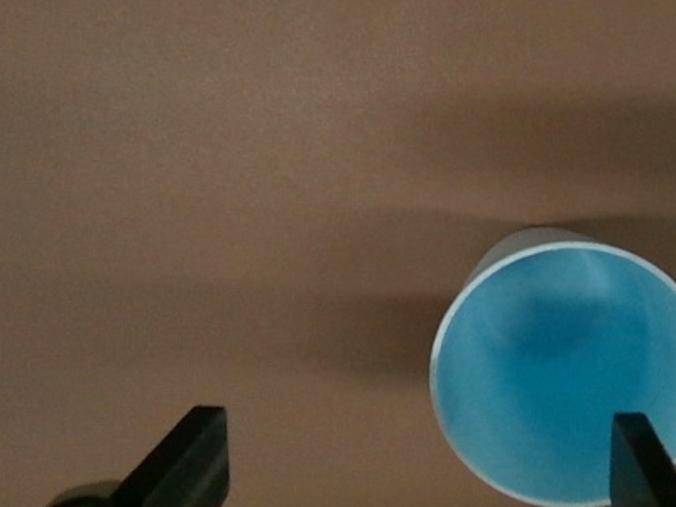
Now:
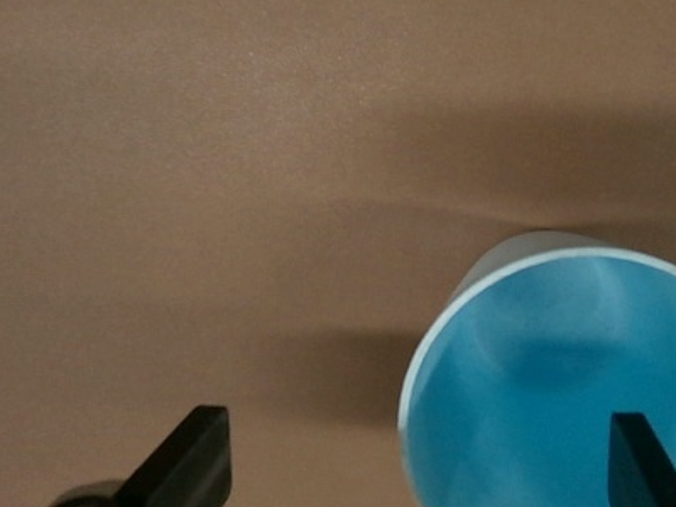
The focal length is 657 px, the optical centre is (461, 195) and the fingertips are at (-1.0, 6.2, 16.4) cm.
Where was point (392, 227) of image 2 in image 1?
[408, 219]
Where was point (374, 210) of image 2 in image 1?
[390, 204]
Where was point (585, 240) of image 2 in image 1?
[574, 236]
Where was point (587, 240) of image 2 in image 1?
[576, 236]
